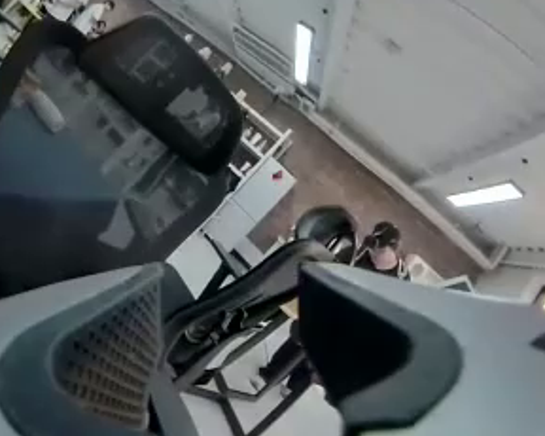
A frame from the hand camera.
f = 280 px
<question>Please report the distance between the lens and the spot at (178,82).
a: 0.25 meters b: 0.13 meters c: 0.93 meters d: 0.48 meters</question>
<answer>d</answer>
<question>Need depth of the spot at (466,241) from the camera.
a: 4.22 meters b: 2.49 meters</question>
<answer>a</answer>
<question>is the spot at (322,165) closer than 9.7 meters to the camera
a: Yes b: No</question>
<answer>a</answer>
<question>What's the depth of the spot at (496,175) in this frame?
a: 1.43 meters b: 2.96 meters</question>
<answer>b</answer>
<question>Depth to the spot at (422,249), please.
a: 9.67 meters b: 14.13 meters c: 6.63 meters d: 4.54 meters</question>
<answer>d</answer>
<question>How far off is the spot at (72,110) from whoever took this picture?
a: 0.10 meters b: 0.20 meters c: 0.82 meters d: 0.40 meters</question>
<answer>d</answer>
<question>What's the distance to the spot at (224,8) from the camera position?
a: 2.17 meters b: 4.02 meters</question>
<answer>b</answer>
